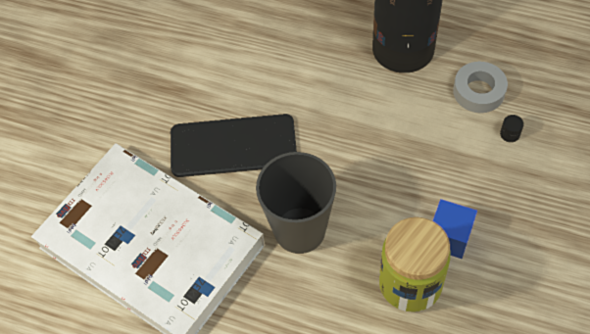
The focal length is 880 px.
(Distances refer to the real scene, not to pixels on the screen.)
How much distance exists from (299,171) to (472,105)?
23.6 centimetres

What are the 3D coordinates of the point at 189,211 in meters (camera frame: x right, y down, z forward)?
(-0.113, 0.047, 0.941)

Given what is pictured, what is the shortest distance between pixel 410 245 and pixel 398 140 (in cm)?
20.3

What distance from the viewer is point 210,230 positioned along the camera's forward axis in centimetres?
92.8

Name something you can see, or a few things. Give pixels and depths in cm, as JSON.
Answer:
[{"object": "book", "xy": [150, 243], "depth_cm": 92.4}, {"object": "phone", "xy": [229, 144], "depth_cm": 100.7}, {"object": "jar", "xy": [414, 263], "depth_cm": 82.6}, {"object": "cap", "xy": [512, 128], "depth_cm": 98.3}]

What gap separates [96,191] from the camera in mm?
958

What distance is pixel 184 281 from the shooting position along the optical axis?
0.900 metres

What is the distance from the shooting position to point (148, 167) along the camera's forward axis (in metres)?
0.970

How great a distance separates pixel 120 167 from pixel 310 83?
0.814 ft

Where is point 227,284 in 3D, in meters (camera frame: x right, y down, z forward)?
(-0.070, 0.123, 0.915)

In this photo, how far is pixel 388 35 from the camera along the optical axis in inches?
39.61

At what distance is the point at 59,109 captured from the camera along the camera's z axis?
3.451 feet

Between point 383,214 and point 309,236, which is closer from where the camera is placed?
point 309,236

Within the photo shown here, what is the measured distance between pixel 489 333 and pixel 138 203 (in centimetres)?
39.3

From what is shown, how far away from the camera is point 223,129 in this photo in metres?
1.017

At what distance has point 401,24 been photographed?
3.215ft
